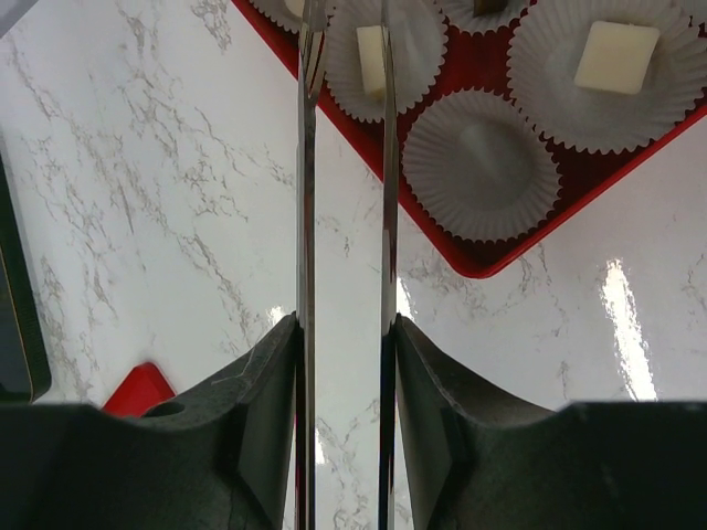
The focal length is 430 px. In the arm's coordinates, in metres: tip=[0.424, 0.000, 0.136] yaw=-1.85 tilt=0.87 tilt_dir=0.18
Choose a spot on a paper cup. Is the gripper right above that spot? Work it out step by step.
Paper cup: pixel (479, 170)
Where the gripper would land: (442, 279)
Offset right in the image ≈ 0.023 m
Offset up in the image ≈ 0.063 m
Image right, in the arm's axes = (cos(yaw), sin(yaw)) = (cos(-1.85), sin(-1.85)) = (-0.276, -0.961)
Image up, in the arm's axes = (-sin(yaw), cos(yaw)) = (0.961, -0.276)
Move = offset right · image right + offset up · image up = 0.023 · (-0.276, -0.961) + 0.063 · (0.961, -0.276) = (0.054, -0.039) m
Goal = tip + move = (0.424, 0.000) + (0.054, -0.039) = (0.478, -0.039) m
Distance to move = √(0.054² + (-0.039)²) = 0.067 m
Lined up (within 0.02 m)? 0.067 ≥ 0.02, so no
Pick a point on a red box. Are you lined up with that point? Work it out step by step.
Red box: pixel (588, 173)
Where the gripper would land: (442, 279)
Offset right in the image ≈ 0.074 m
Offset up in the image ≈ 0.058 m
Image right, in the arm's axes = (cos(yaw), sin(yaw)) = (cos(-1.85), sin(-1.85)) = (-0.276, -0.961)
Image up, in the arm's axes = (-sin(yaw), cos(yaw)) = (0.961, -0.276)
Move = offset right · image right + offset up · image up = 0.074 · (-0.276, -0.961) + 0.058 · (0.961, -0.276) = (0.035, -0.087) m
Goal = tip + move = (0.424, 0.000) + (0.035, -0.087) = (0.459, -0.087) m
Distance to move = √(0.035² + (-0.087)²) = 0.094 m
Lined up (within 0.02 m)? 0.094 ≥ 0.02, so no
